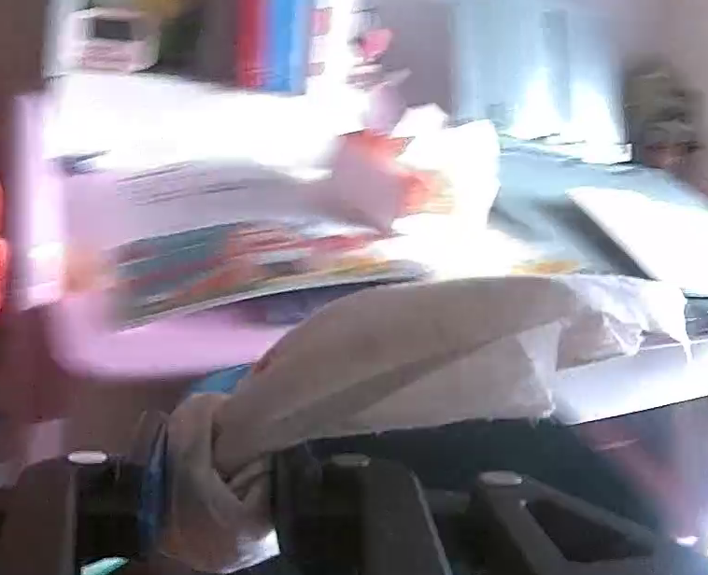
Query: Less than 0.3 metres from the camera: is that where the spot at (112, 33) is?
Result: No
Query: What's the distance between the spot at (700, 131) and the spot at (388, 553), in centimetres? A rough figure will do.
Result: 126
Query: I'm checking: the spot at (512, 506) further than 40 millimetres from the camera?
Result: Yes
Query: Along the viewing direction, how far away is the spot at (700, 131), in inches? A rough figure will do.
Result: 44
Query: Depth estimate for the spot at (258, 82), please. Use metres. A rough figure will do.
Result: 0.67
